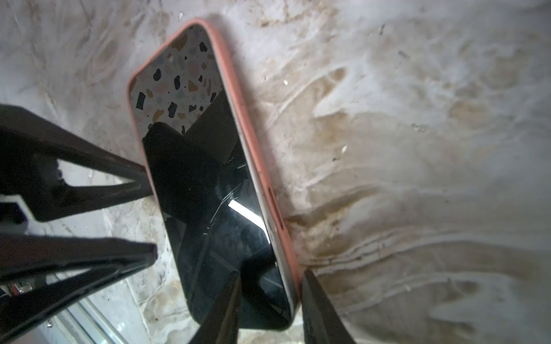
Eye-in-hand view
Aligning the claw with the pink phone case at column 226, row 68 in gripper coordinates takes 2.0cm to the left and 8.7cm up.
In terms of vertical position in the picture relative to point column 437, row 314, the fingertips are further up.
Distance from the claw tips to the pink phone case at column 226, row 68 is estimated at 9.9cm.
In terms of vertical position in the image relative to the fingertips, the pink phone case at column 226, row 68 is further up.
